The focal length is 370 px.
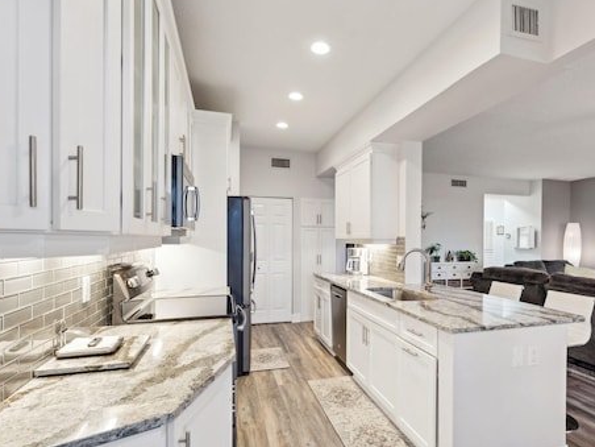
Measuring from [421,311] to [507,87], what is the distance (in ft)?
5.14

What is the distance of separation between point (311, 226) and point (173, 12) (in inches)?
160

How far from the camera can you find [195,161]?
3.45 m

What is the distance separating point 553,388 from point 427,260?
4.20ft

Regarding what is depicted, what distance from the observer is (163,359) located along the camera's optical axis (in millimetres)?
1577

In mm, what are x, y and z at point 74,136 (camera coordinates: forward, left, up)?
(957, 525, 208)

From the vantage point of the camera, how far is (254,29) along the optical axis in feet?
8.45

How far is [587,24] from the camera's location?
1678 millimetres

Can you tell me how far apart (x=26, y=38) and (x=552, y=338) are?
267cm

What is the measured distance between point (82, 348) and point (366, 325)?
219cm

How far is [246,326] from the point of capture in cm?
390

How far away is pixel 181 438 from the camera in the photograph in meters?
1.21

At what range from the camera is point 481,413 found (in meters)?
1.96

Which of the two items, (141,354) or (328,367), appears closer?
(141,354)

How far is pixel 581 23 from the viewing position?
5.62ft

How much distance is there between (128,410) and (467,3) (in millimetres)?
2502

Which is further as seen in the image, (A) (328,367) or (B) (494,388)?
(A) (328,367)

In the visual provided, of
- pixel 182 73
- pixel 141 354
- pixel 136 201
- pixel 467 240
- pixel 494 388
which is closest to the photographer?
pixel 136 201

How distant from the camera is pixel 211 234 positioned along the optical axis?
345 cm

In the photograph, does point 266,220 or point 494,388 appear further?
point 266,220

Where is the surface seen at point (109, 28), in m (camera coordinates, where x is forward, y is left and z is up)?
(1.17, 0.54, 0.57)

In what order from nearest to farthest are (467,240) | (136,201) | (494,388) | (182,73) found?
(136,201) < (494,388) < (182,73) < (467,240)

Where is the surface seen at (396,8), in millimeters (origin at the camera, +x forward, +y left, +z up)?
(2162, -605, 1290)
